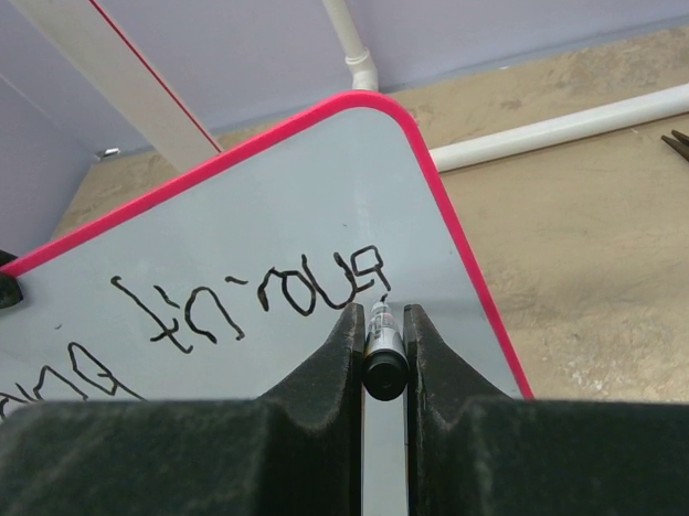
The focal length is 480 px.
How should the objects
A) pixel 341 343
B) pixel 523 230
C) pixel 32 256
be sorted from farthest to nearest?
1. pixel 523 230
2. pixel 32 256
3. pixel 341 343

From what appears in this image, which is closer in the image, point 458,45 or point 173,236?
point 173,236

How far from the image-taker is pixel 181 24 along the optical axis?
64.4cm

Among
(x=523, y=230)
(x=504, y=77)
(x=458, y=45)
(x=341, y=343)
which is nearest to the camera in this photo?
(x=341, y=343)

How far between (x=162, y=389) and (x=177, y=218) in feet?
0.31

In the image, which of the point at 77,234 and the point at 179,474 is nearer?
the point at 179,474

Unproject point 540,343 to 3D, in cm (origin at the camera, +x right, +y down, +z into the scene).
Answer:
(15.9, 6.9, 37.4)

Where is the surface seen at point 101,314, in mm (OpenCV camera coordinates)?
(-109, 26, 226)

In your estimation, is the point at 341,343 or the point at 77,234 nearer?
the point at 341,343

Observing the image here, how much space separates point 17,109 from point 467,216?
2.386 ft

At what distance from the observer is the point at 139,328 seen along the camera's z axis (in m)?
0.23

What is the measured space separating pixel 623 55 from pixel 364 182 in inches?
18.19

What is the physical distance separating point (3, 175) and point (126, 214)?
27.51 inches

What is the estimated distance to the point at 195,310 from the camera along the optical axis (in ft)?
0.74

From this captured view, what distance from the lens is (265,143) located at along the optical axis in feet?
0.63

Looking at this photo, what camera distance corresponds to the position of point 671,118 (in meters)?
0.43

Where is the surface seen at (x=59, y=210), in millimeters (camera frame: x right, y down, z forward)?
(-463, -78, 826)

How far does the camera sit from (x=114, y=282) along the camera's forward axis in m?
0.22

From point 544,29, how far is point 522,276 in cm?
33.7

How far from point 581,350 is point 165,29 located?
633 millimetres

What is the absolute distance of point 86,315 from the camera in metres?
0.23

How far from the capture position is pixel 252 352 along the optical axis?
0.782ft

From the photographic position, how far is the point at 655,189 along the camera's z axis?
1.314ft
